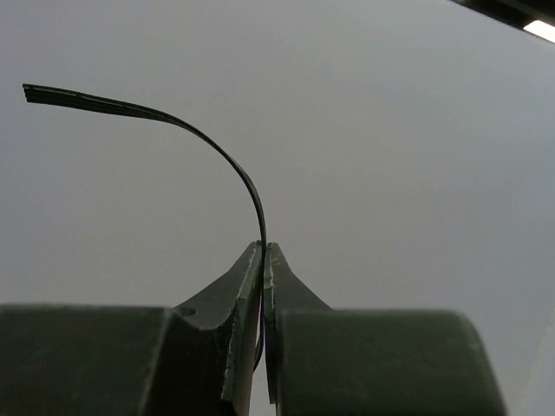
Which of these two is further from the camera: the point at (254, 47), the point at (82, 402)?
the point at (254, 47)

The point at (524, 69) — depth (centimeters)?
43.1 cm

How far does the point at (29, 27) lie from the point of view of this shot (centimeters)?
37.9 cm

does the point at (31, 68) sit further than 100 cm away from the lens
no

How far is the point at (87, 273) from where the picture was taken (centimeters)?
41.4 cm

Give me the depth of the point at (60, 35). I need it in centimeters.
38.3 cm

